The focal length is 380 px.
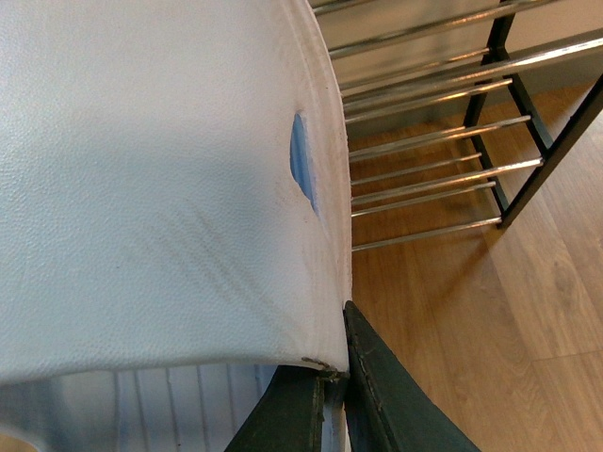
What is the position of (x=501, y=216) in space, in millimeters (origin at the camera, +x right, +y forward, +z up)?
(301, 562, 22)

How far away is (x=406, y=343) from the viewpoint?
1.740 feet

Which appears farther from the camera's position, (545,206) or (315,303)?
(545,206)

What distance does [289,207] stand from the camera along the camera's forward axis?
2.88 inches

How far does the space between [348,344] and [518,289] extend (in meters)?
0.54

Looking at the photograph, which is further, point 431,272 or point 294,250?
point 431,272

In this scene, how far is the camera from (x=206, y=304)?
0.198 feet

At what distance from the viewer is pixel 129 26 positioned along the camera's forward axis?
71mm

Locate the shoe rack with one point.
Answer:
[443,184]

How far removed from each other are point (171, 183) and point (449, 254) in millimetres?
559

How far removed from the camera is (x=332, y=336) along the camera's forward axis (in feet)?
0.25

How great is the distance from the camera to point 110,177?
6.2cm

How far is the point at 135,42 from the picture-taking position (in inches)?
2.77

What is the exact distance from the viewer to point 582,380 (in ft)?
1.55

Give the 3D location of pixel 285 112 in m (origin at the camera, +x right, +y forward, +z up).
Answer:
(-0.003, 0.081, 0.025)

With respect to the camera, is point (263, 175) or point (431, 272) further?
point (431, 272)

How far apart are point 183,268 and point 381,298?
1.737 ft

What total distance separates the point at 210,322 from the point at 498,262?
57.4 centimetres
